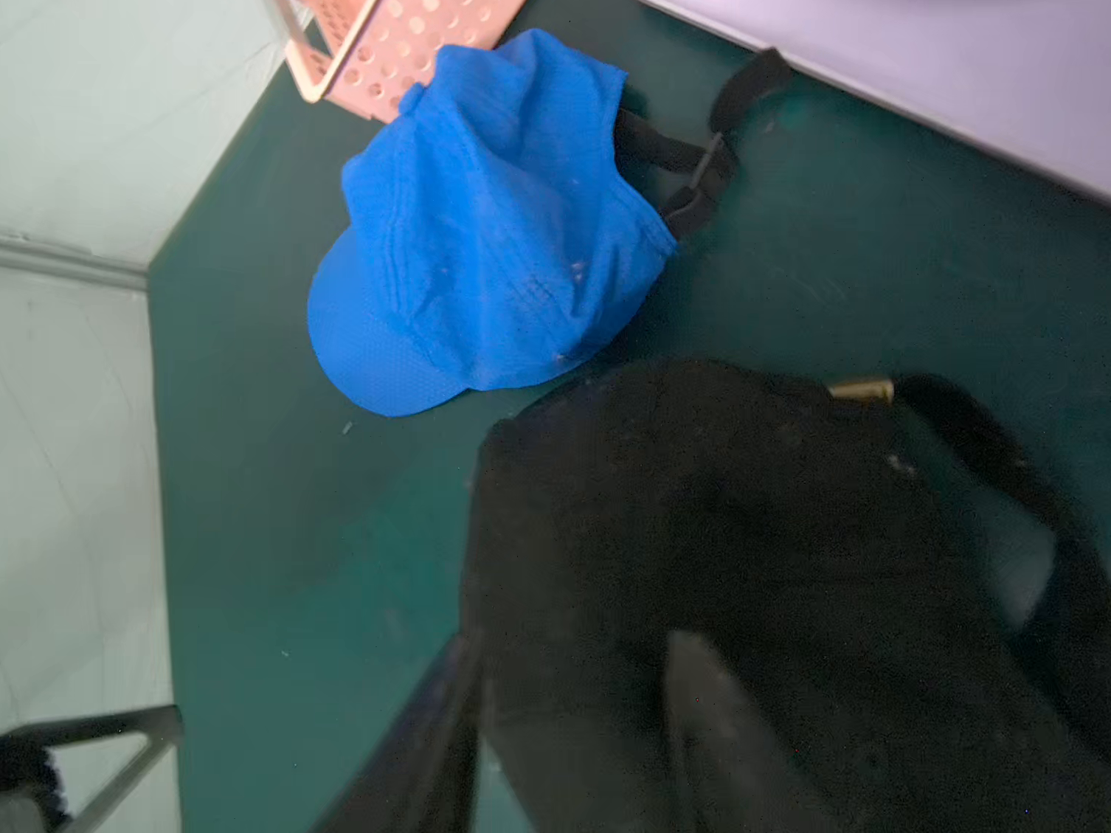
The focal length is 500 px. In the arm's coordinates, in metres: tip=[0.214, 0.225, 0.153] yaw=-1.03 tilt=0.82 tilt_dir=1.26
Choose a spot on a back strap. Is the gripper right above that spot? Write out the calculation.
Back strap: pixel (1069, 561)
Where the gripper would land: (768, 543)
Gap right in the image ≈ 0.094 m
Gap up in the image ≈ 0.004 m
Image right, in the arm's axes = (cos(yaw), sin(yaw)) = (cos(-1.03), sin(-1.03)) = (0.515, -0.857)
Image up, in the arm's axes = (-sin(yaw), cos(yaw)) = (0.857, 0.515)
Move = gap right × image right + gap up × image up = 0.094 × (0.515, -0.857) + 0.004 × (0.857, 0.515) = (0.052, -0.078) m
Target = tip + move = (0.214, 0.225) + (0.052, -0.078) = (0.266, 0.147) m
Distance to move = √(0.052² + (-0.078)²) = 0.094 m
Lined up (within 0.02 m)? 0.094 ≥ 0.02, so no
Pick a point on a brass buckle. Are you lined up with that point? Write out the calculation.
Brass buckle: pixel (861, 390)
Where the gripper would land: (768, 543)
Gap right in the image ≈ 0.038 m
Gap up in the image ≈ 0.059 m
Image right, in the arm's axes = (cos(yaw), sin(yaw)) = (cos(-1.03), sin(-1.03)) = (0.515, -0.857)
Image up, in the arm's axes = (-sin(yaw), cos(yaw)) = (0.857, 0.515)
Move = gap right × image right + gap up × image up = 0.038 × (0.515, -0.857) + 0.059 × (0.857, 0.515) = (0.070, -0.002) m
Target = tip + move = (0.214, 0.225) + (0.070, -0.002) = (0.284, 0.223) m
Distance to move = √(0.070² + (-0.002)²) = 0.070 m
Lined up (within 0.02 m)? 0.070 ≥ 0.02, so no
